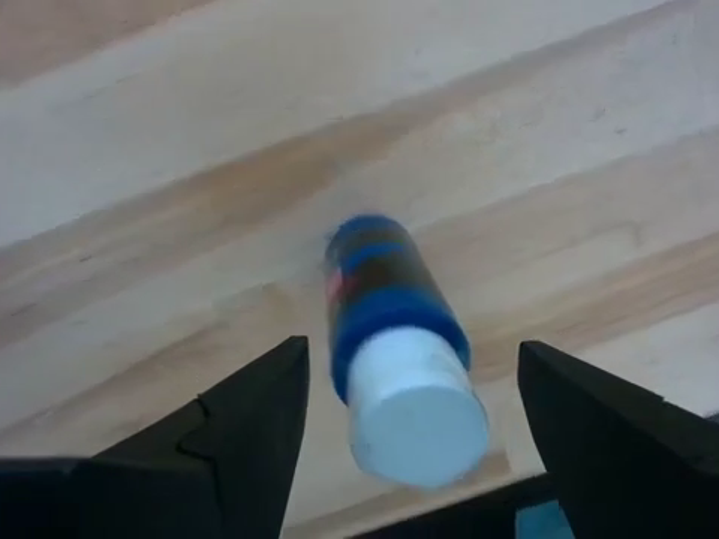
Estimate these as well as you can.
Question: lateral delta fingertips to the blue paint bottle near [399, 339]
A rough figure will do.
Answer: 4 millimetres left

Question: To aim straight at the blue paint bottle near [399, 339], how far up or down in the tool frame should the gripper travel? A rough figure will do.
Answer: 7 millimetres up

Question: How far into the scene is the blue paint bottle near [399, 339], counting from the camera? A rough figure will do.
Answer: 104 millimetres

